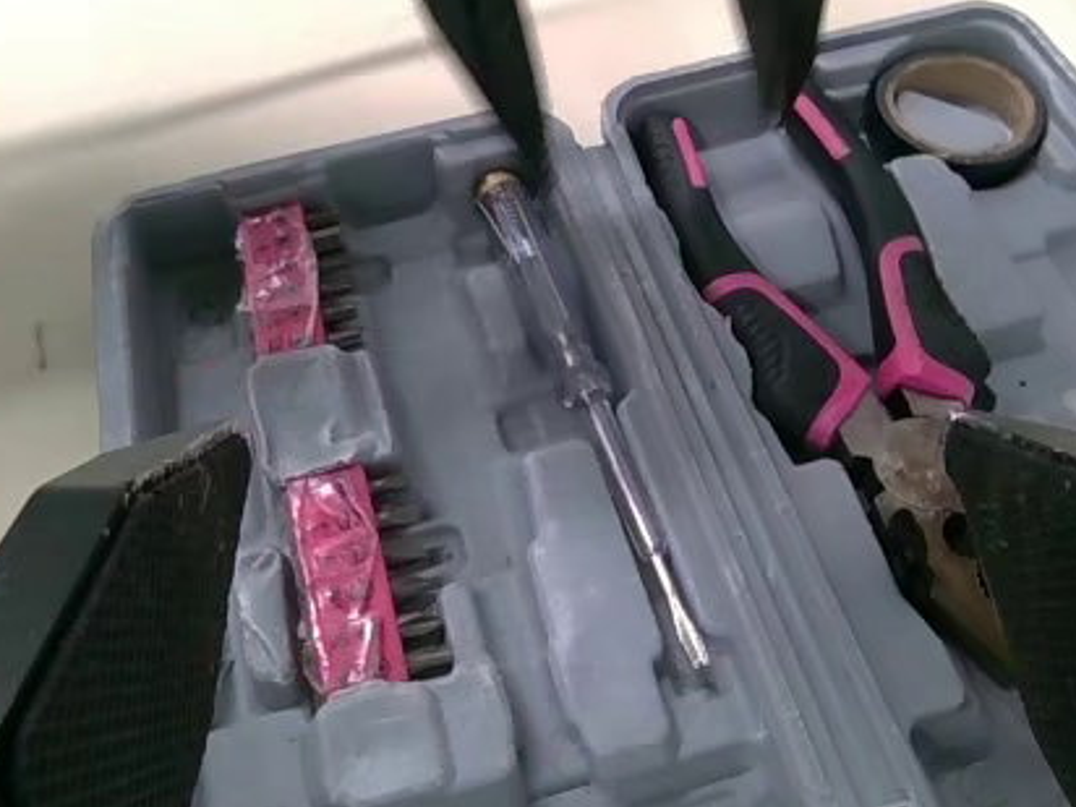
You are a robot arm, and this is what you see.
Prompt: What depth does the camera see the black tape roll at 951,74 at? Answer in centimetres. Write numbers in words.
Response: twenty-seven centimetres

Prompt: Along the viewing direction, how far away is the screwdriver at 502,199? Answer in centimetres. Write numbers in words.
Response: twenty-five centimetres

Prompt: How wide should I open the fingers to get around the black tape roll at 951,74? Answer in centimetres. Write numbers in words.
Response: four centimetres

